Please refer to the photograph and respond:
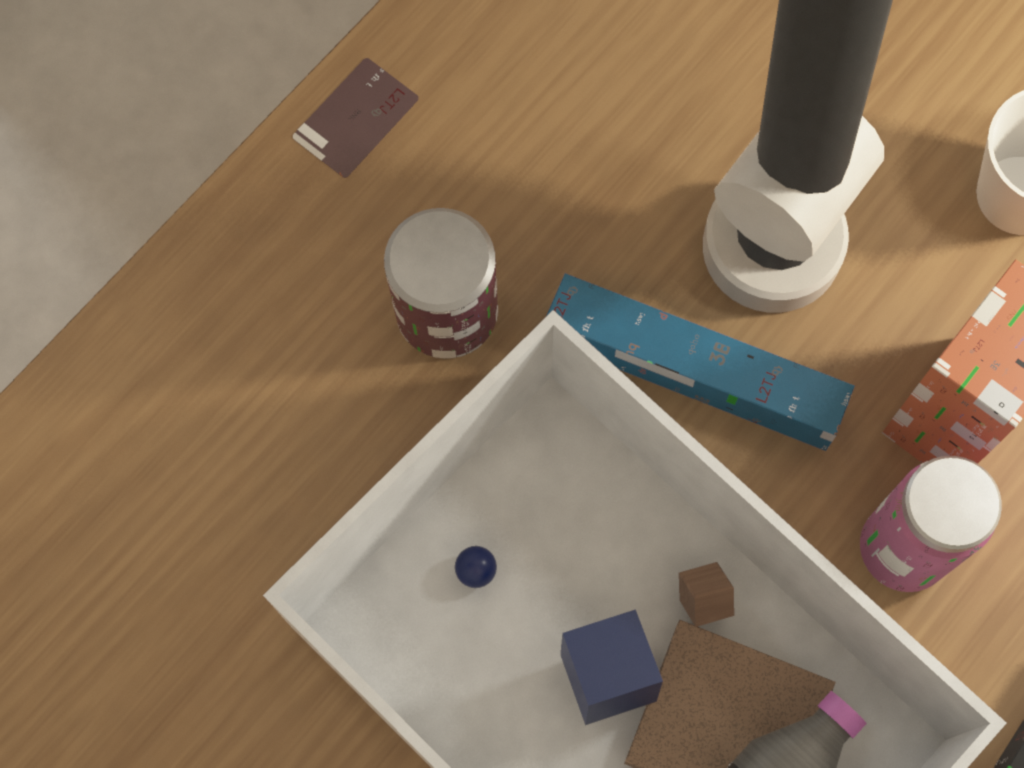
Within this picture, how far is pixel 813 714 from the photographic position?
3.724 ft

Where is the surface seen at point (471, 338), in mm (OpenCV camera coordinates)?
(-28, -32, 1203)

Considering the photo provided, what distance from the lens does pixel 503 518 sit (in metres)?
1.20

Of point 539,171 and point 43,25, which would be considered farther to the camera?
point 43,25

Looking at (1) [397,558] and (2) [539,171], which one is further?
(2) [539,171]

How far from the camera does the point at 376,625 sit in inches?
46.33

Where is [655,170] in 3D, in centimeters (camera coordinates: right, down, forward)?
(10.7, -15.9, 127.5)

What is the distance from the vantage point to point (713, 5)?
1.31m

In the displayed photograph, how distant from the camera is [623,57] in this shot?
1.30m

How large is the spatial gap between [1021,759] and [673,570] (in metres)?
0.26

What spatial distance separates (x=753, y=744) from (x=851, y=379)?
0.28 m

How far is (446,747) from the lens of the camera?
3.782ft

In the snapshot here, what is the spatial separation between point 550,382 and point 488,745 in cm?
25.8

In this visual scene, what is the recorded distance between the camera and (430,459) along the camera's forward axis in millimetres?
1119

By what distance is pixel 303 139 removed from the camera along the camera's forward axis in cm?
128.4

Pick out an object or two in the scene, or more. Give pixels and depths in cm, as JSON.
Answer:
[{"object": "ball", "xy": [475, 567], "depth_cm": 115.9}]

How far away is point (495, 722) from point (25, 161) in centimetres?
114.2

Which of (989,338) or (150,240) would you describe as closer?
(989,338)
